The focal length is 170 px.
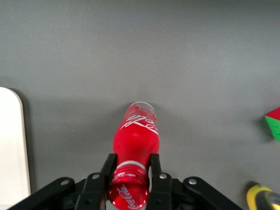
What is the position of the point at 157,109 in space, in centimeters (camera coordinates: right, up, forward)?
(2.9, -0.7, 31.1)

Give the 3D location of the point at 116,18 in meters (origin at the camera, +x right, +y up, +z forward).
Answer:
(-0.042, 0.146, 0.282)

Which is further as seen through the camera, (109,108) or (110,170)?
(109,108)

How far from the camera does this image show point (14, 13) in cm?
28.0

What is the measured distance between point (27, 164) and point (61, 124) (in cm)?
11.3

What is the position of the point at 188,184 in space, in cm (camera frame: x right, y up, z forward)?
(2.8, -4.8, 10.1)

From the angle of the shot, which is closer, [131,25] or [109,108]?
[131,25]

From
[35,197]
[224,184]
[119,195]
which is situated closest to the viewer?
[35,197]

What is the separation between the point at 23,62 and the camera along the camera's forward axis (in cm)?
29.5

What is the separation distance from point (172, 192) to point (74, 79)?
272 mm

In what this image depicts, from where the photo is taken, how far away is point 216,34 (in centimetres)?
28.6

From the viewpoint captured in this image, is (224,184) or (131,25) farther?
(224,184)

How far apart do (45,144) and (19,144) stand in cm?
4.9

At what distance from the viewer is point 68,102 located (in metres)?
0.31

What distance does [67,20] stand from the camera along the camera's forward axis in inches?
11.11

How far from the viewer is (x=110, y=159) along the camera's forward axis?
0.451ft

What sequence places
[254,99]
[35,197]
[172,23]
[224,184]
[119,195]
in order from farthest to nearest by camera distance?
[224,184], [254,99], [172,23], [119,195], [35,197]

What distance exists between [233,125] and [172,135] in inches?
4.55

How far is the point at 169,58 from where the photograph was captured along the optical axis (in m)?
0.29

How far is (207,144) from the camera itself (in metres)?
0.33

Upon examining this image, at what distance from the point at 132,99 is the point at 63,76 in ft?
0.42

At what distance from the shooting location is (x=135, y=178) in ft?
0.38

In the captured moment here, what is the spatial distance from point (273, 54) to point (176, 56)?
0.560 feet
